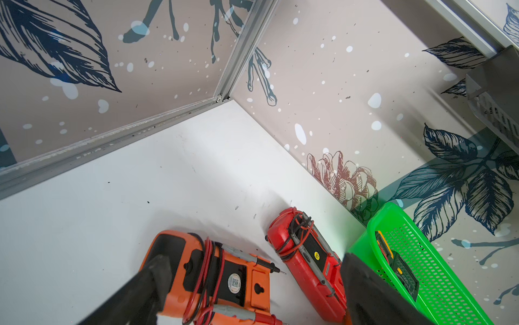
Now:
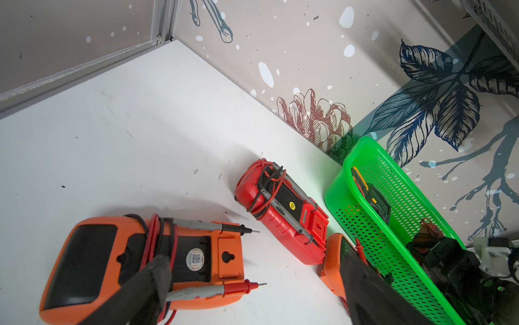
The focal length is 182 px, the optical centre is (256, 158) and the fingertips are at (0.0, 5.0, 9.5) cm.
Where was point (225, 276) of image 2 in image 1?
[255, 306]
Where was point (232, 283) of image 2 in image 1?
[261, 314]
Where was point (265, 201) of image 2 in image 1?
[294, 246]
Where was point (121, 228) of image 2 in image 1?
[188, 243]
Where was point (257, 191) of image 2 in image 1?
[287, 235]
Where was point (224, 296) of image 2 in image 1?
[254, 322]
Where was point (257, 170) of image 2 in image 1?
[288, 217]
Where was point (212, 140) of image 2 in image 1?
[251, 183]
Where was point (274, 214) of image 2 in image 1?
[300, 260]
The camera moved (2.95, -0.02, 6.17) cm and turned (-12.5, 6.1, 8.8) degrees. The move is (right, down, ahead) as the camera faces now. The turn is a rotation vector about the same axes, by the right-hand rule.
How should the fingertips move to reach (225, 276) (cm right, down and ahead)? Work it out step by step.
Match in image 1: (255, 306)
Lens distortion: small
Without the rotation = (255, 306) rotated by (12.5, -6.1, -8.8) degrees = (254, 249)
Parallax in x = 254 - 225 = 29 px
Pixels from centre = 254 - 256 = -2 px
Depth = (focal length * move right - pixels from centre * move ahead) / parallax = (182 * 2.95 - (-2) * 6.17) / 29 = (536.9 - (-12.34)) / 29 = 549.24 / 29 = 18.9 cm
Right of the camera ≈ -3.2 cm
Down from the camera ≈ 11.4 cm
From the fingertips = (right, down, depth) - fingertips = (-3.2, 11.4, 18.9) - (0.0, 5.0, 9.5) = (-3.2, 6.4, 9.4) cm
Between the fingers? no
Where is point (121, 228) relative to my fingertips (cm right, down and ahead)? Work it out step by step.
Match in image 1: (188, 243)
Lens distortion: small
Without the rotation = (188, 243) rotated by (12.5, -6.1, -8.8) degrees = (182, 211)
Parallax in x = 182 - 121 = 61 px
Pixels from centre = 182 - 256 = -74 px
Depth = (focal length * move right - pixels from centre * move ahead) / parallax = (182 * 2.95 - (-74) * 6.17) / 61 = (536.9 - (-456.58)) / 61 = 993.48 / 61 = 16.3 cm
Right of the camera ≈ -12.1 cm
Down from the camera ≈ 5.9 cm
From the fingertips = (right, down, depth) - fingertips = (-12.1, 5.9, 16.3) - (0.0, 5.0, 9.5) = (-12.1, 0.9, 6.8) cm
Between the fingers? no
